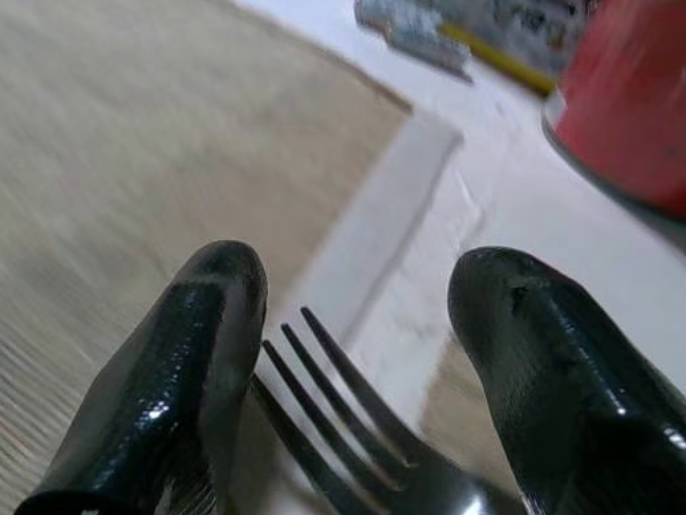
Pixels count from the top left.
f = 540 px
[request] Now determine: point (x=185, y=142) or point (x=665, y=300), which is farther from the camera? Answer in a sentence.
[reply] Depth comparison of point (x=185, y=142) and point (x=665, y=300): the farther is point (x=665, y=300).
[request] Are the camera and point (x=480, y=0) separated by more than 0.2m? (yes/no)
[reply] yes
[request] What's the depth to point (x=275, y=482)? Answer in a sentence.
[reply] Looking through the camera, point (x=275, y=482) is about 0.101m away.
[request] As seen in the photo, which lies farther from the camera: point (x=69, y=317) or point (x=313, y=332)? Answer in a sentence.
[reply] Out of point (x=69, y=317) and point (x=313, y=332), the one further from the camera is point (x=313, y=332).
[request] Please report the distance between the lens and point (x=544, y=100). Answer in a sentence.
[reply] The camera is separated from point (x=544, y=100) by 0.313m.
